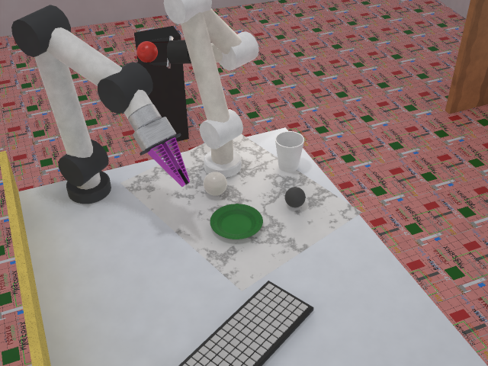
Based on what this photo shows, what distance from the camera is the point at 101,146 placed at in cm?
165.8

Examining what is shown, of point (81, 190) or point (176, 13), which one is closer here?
point (176, 13)

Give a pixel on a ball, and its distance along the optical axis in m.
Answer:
(295, 197), 1.622 m

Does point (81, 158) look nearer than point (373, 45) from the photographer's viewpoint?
Yes

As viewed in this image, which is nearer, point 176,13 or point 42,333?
point 42,333

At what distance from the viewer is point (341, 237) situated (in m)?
1.566

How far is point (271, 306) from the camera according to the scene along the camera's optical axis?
1367mm

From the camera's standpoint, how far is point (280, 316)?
1347 mm

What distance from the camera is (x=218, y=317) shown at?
4.482ft

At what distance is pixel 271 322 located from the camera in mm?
1335

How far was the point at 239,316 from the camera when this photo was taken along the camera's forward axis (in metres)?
1.348

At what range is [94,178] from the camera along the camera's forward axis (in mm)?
1671

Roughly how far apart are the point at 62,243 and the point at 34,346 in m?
0.445

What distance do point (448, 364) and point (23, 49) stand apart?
47.10 inches

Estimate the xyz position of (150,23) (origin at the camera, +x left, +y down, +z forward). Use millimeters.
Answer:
(696, -1191, 4508)

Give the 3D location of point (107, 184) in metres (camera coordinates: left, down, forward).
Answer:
(0.383, 0.005, 1.693)

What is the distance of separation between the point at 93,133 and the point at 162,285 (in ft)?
6.864

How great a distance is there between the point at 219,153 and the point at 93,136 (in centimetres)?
177.9
